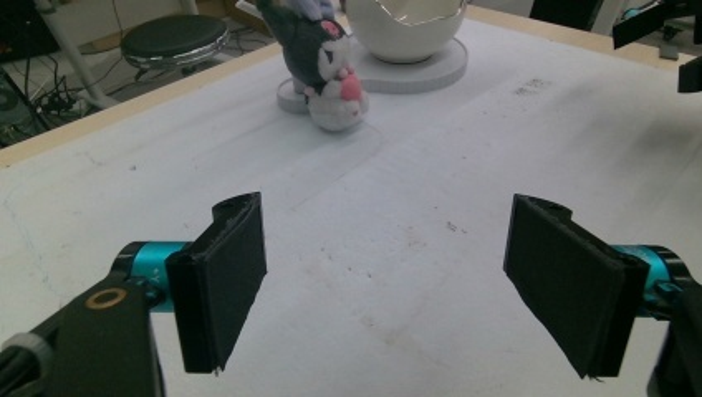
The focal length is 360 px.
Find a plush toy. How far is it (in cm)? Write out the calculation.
Location: (313, 38)
Opposite edges: (290, 70), (348, 41)
Apparent span = √((348 − 290)² + (70 − 41)²) = 65 px
True span ≈ 5.7 cm
Depth = focal length × true span / apparent span = 360 × 5.7 / 65 = 31.6 cm
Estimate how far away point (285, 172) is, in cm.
31.2
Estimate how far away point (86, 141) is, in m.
0.357
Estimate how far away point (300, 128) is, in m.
0.360
